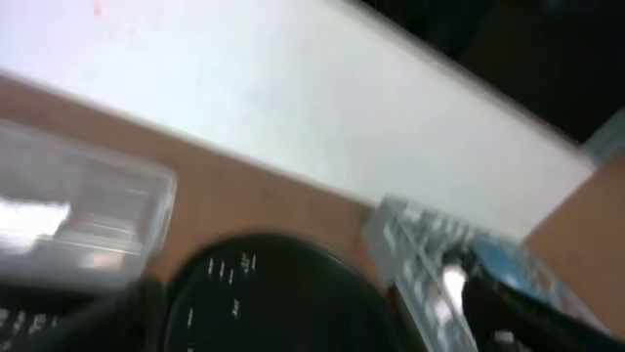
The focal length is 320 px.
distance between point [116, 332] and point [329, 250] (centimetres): 49.4
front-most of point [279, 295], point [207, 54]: point [279, 295]
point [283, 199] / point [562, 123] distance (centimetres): 79.2
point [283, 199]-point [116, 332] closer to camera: point [116, 332]
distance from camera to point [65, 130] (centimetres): 49.8
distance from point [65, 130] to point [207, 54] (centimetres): 26.0
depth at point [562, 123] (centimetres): 85.5
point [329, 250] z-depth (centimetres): 55.3
